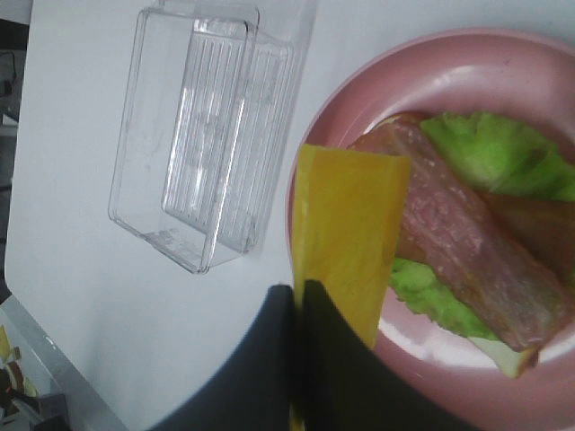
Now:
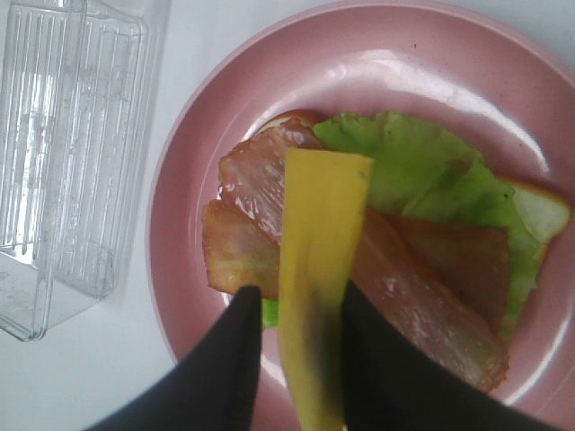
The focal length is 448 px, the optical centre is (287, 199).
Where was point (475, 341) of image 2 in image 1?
[543, 289]
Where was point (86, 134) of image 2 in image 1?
[241, 129]
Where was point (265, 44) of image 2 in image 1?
[387, 61]
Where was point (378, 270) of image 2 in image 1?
[467, 232]
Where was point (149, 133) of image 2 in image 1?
[289, 128]
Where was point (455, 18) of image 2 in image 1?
[539, 41]
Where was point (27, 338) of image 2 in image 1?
[196, 271]
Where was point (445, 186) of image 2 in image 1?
[525, 169]
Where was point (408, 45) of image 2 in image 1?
[503, 60]
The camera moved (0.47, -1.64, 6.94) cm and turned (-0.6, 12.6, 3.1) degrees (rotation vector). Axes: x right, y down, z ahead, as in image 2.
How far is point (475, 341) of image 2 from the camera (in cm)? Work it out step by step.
Match in image 1: (543, 289)
Lens distortion: small
Corrected for the turn = (543, 289) rotated by (0.6, -12.6, -3.1) degrees = (429, 266)
Shift in y = 266 - 341 = -75 px
Pixels from centre = 266 - 199 = 67 px
Depth = (focal length * move down - pixels from centre * move ahead) / shift = (448 * (-1.64) - 67 * 6.94) / (-75) = (-734.72 - 464.98) / (-75) = -1199.7 / (-75) = 16.0 cm
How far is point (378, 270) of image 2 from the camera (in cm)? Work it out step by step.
Match in image 1: (467, 232)
Lens distortion: small
Corrected for the turn = (467, 232) rotated by (0.6, -12.6, -3.1) degrees = (362, 219)
Shift in y = 219 - 270 = -51 px
Pixels from centre = 219 - 199 = 20 px
Depth = (focal length * move down - pixels from centre * move ahead) / shift = (448 * (-1.64) - 20 * 6.94) / (-51) = (-734.72 - 138.8) / (-51) = -873.52 / (-51) = 17.1 cm
